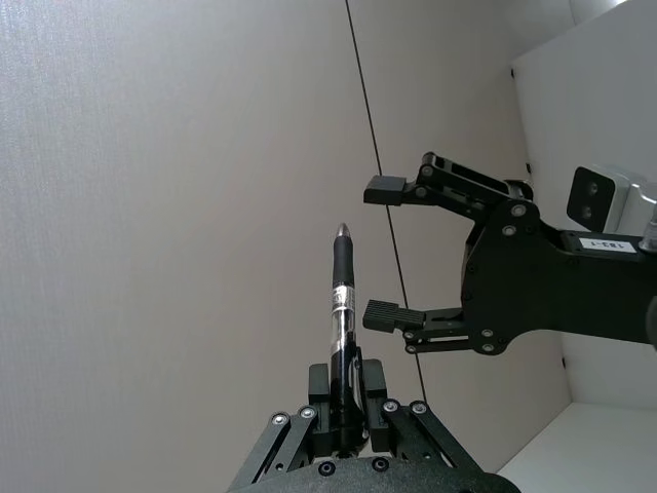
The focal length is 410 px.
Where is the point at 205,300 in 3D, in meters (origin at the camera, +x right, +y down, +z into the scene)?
(-0.107, 0.052, 0.348)

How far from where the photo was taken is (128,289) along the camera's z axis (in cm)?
31.0

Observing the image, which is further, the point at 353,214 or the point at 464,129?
the point at 464,129

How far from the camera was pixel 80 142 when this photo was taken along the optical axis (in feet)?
0.987

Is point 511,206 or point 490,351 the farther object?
point 490,351

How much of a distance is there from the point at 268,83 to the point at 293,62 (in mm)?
47

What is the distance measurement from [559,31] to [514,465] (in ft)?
3.269

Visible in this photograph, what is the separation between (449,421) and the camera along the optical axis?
1.696ft

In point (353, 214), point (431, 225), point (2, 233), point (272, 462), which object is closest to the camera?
point (272, 462)

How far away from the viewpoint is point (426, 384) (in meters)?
0.503

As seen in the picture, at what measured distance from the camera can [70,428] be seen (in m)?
0.273

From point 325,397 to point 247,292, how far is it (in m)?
0.233

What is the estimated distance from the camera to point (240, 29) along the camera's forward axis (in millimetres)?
402

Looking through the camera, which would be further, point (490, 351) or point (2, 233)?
point (2, 233)

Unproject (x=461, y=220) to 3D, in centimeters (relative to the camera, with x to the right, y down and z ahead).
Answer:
(19.8, -3.0, 61.0)

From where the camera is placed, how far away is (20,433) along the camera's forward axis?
257 millimetres

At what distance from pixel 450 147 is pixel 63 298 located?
1.753ft

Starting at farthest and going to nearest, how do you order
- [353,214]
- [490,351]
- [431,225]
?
[431,225]
[353,214]
[490,351]

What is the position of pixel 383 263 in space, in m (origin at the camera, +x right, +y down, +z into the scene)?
(0.065, 0.028, 0.492)

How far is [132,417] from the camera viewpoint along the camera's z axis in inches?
11.74

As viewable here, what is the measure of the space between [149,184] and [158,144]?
0.036m

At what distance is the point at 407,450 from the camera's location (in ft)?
0.424

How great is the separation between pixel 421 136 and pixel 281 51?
0.237 m
